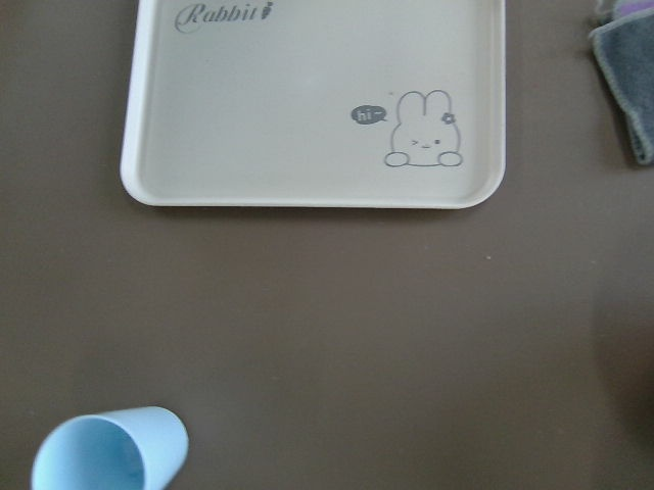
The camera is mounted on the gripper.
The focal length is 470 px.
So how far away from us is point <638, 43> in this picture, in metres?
Point <638, 43> sits about 0.356 m away.
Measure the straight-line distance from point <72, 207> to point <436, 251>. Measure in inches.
My estimate is 12.1 in.
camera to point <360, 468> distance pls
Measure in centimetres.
I'd estimate 34.7 cm.
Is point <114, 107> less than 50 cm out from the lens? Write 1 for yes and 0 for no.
1
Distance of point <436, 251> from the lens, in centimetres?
The depth is 36.2 cm.
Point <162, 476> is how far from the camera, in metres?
It's 0.310 m away.
